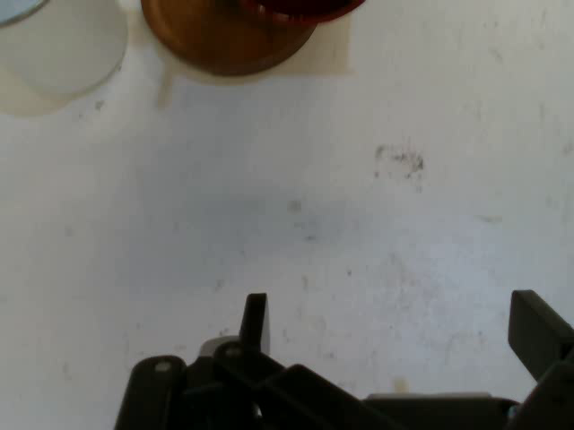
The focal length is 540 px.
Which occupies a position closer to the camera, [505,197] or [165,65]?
[505,197]

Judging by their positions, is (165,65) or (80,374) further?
(165,65)

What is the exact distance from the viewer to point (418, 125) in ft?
1.275

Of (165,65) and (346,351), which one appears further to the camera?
(165,65)

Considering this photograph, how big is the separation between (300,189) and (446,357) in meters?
0.147

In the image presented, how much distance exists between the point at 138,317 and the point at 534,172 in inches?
11.27

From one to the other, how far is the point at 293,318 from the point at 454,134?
0.170 m

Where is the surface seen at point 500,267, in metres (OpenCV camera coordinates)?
(0.137, 0.034, 0.353)

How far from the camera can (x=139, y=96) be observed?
0.427 metres

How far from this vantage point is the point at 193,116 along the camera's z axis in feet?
1.364

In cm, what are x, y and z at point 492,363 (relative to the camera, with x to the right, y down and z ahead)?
(12.6, 9.2, 33.7)

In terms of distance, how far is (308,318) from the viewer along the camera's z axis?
0.358 m

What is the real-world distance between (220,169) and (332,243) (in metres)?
0.100

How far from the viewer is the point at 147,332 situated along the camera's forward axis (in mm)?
370

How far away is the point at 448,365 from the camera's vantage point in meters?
0.340

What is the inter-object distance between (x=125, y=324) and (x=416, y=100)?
26.0cm

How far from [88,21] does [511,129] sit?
1.008 feet

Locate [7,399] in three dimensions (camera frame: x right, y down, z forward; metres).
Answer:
(-0.188, 0.125, 0.368)

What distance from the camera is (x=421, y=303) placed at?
35.3 centimetres

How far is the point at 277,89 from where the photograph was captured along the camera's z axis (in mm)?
412

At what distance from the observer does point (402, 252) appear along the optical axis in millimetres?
364
